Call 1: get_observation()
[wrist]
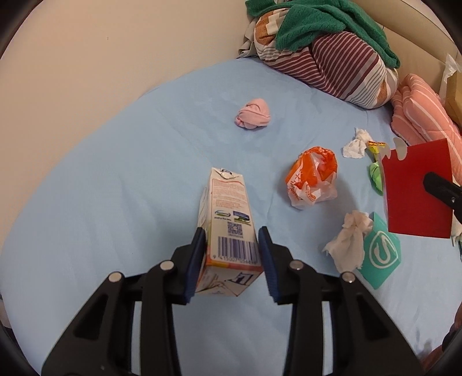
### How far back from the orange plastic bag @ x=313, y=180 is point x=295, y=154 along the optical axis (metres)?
0.081 meters

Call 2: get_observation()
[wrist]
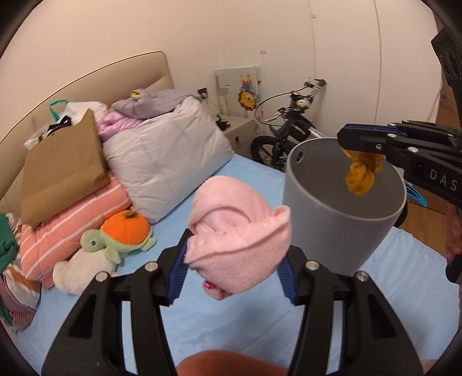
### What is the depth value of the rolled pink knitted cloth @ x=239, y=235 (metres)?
0.077 meters

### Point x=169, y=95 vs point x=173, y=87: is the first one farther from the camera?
No

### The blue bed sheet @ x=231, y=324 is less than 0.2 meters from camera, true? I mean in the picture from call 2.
No

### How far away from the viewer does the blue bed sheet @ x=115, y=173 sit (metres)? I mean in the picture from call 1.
0.282 meters

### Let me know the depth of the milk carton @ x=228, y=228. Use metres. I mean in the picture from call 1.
0.122 meters

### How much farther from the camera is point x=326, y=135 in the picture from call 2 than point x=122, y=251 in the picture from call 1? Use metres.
0.788 meters

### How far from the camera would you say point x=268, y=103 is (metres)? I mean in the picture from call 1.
0.388 meters

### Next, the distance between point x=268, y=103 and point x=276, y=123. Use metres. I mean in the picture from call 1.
0.082 meters

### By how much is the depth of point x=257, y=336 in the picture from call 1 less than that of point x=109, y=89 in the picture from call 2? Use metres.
0.505 meters

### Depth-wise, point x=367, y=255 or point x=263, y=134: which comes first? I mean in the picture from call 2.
Point x=367, y=255

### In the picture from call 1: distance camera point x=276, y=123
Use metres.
0.347 meters

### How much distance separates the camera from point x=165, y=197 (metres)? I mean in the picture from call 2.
0.563 meters

